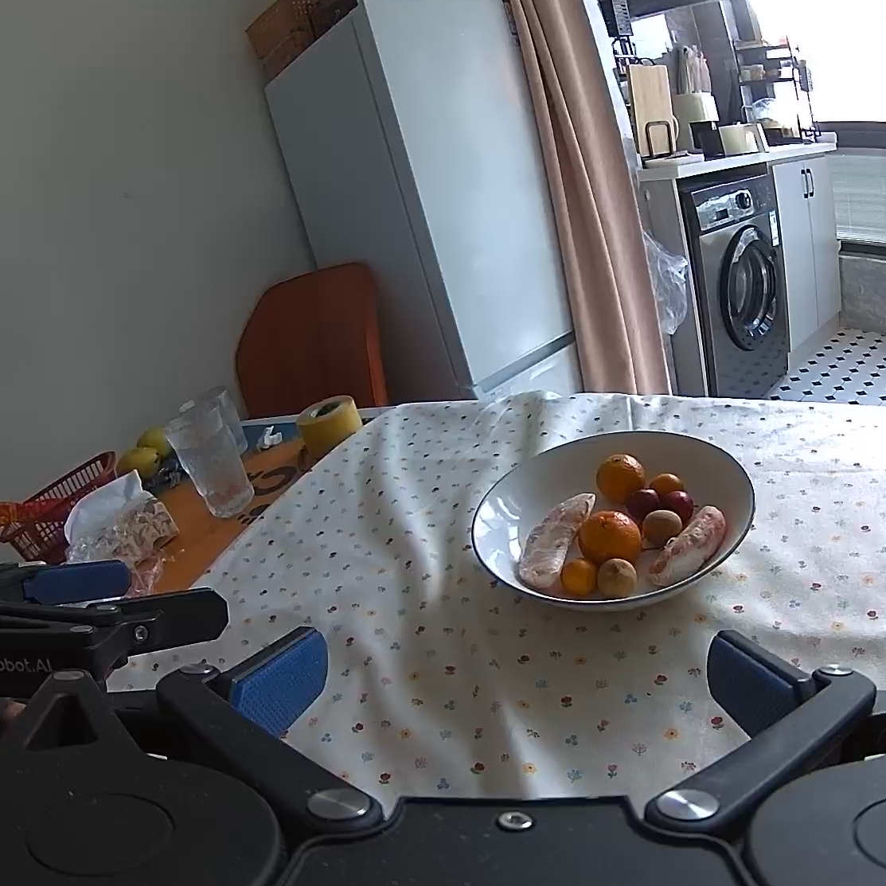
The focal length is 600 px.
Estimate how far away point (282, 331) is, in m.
1.33
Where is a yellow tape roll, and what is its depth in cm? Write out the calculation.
Position in the image: (330, 427)
Opposite edges: (302, 441), (355, 402)
Size in pixels = √((355 − 302)² + (441 − 402)²) = 66 px
Actual size ≈ 8.2 cm
Distance from the camera = focal length × actual size / size in pixels = 600 × 8.2 / 66 = 74.5 cm
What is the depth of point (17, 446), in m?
1.01
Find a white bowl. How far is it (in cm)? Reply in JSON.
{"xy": [724, 463], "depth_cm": 43.4}
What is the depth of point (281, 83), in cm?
110.3
